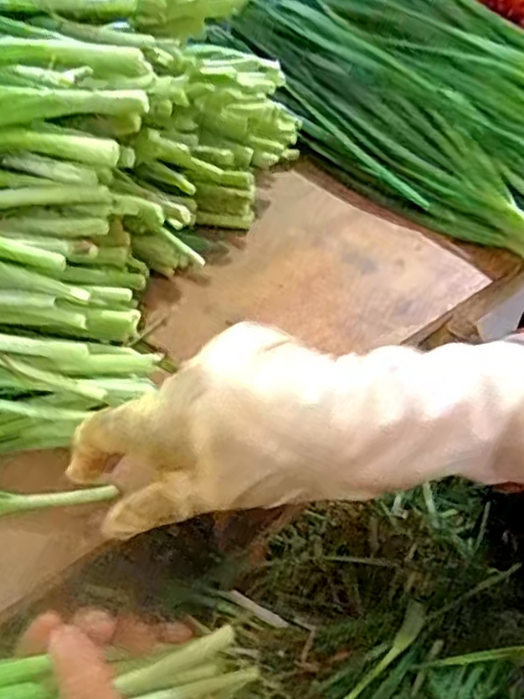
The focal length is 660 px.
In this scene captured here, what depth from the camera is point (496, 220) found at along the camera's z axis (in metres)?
0.431

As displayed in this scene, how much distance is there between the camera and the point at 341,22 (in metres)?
0.556

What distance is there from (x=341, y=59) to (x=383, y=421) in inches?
14.44

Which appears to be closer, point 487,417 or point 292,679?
point 487,417

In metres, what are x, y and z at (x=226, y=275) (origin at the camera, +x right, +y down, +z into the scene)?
(-0.022, -0.039, 0.430)

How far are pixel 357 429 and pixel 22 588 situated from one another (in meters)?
0.175

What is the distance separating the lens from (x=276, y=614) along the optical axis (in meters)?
0.497

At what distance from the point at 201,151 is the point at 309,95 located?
137mm

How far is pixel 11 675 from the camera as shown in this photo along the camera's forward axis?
0.779 ft

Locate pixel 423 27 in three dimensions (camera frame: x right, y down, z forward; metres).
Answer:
(0.115, -0.215, 0.522)

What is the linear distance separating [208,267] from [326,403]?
0.675 ft

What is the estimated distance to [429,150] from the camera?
466 millimetres

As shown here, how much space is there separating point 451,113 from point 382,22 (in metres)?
0.118

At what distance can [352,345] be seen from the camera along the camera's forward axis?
39.5 cm

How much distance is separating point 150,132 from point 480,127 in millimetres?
220

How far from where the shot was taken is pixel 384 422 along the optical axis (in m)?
0.242

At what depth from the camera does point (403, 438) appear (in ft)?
0.798

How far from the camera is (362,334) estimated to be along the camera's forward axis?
399 millimetres

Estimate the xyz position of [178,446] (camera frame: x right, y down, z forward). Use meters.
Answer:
(-0.031, 0.040, 0.247)
